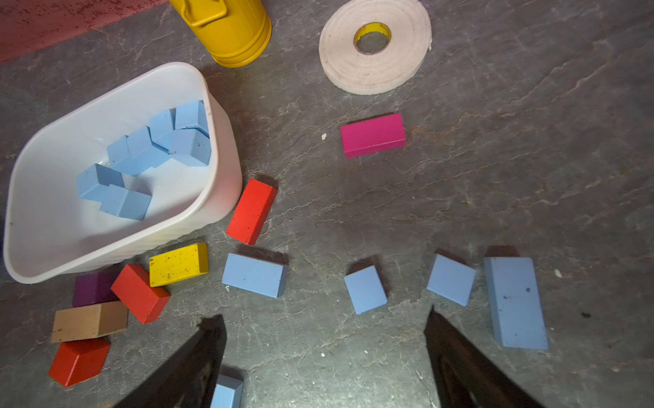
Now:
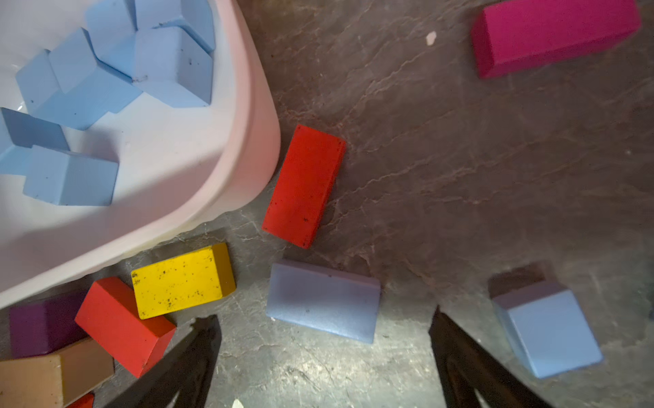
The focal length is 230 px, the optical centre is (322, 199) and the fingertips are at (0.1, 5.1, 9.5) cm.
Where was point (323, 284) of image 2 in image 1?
[254, 264]
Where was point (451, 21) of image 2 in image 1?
[333, 129]
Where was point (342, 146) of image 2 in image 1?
[274, 189]
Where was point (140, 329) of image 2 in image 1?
[149, 292]
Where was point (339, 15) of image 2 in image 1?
[280, 122]
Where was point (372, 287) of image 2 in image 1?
[279, 266]
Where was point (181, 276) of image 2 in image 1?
[178, 260]
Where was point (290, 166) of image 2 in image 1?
[244, 199]
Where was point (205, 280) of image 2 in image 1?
[191, 262]
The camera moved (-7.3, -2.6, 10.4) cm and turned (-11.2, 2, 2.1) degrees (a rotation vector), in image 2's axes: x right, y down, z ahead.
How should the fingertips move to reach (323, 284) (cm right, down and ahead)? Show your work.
In image 1: (254, 264)
Lens distortion: small
With the camera's turn undone = (254, 264) rotated by (11.2, -2, -2.1) degrees = (249, 220)
Disparity in x = 249 - 323 = -74 px
Pixels from centre = 249 - 322 = -73 px
Depth = (focal length * move right - pixels from centre * move ahead) / disparity = (230 * (-7.3) - (-73) * 10.4) / (-74) = (-1679 - (-759.2)) / (-74) = -919.8 / (-74) = 12.4 cm
Right of the camera: about 0.0 cm
Down from the camera: about 4.3 cm
Offset = (right, down, depth) - fingertips = (0.0, 4.3, 12.4) - (0.1, 5.1, 9.5) = (-0.1, -0.8, 2.9) cm
Between the fingers? no
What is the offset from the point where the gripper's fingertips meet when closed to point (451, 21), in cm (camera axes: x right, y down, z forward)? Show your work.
In image 1: (333, 129)
Lens distortion: small
With the camera's turn undone = (333, 129) rotated by (11.2, -2, -2.1) degrees = (322, 76)
Disparity in x = 322 - 451 = -129 px
Pixels from centre = 322 - 322 = 0 px
Depth = (focal length * move right - pixels from centre * move ahead) / disparity = (230 * (-7.3) - 0 * 10.4) / (-129) = (-1679 - 0) / (-129) = -1679 / (-129) = 13.0 cm
Right of the camera: about 7.3 cm
Down from the camera: about -9.5 cm
Offset = (right, down, depth) - fingertips = (7.3, -9.5, 13.0) - (0.1, 5.1, 9.5) = (7.2, -14.6, 3.5) cm
Between the fingers? no
